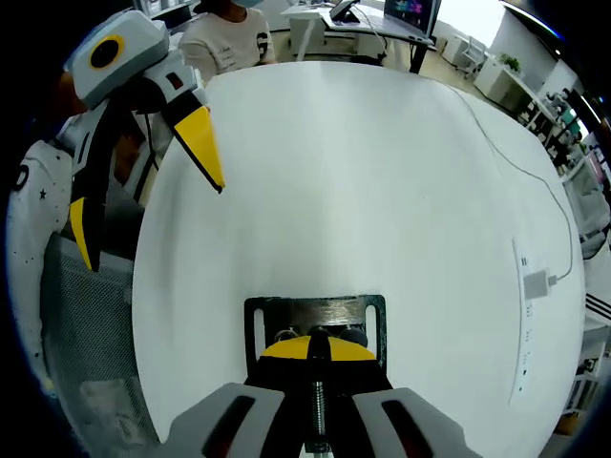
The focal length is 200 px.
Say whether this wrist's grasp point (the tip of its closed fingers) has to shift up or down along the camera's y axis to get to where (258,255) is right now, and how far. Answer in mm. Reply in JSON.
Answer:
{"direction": "up", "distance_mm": 48}

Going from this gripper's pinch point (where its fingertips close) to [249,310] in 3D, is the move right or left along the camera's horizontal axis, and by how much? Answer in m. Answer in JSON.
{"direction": "left", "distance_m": 0.068}

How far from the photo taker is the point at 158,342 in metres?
0.170

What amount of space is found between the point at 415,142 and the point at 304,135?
169 mm

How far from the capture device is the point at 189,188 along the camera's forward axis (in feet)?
0.751

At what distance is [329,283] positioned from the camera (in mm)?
196

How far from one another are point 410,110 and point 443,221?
0.224 meters

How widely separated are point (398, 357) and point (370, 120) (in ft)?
1.055

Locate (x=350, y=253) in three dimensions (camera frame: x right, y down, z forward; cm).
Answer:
(3.7, 1.1, 20.5)

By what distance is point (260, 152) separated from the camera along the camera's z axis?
0.800 feet

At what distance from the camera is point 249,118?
0.266 m

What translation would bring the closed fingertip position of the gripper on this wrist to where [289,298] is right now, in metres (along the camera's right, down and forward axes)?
(-0.029, -0.007, 0.066)

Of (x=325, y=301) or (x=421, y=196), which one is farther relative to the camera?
(x=421, y=196)

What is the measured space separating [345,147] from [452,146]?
19.9 centimetres

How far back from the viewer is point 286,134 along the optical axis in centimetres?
25.3

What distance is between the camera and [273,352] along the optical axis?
83 millimetres

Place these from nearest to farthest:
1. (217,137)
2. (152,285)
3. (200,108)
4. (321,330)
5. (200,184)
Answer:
(200,108) < (321,330) < (152,285) < (200,184) < (217,137)

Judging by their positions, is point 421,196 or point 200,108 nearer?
point 200,108

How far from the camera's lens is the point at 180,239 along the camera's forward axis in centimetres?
20.8

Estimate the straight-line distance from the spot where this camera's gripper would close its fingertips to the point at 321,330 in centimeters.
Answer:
1.1

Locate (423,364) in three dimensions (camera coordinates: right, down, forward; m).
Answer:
(0.119, 0.134, 0.169)

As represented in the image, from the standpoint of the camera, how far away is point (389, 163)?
0.787 feet

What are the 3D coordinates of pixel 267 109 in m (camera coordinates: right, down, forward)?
(-0.077, -0.217, 0.273)

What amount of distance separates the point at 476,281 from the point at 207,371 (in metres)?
0.337

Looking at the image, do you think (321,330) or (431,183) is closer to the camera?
(321,330)

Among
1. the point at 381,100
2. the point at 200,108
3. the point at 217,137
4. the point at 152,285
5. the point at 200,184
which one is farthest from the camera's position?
the point at 381,100

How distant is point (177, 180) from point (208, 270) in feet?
0.492
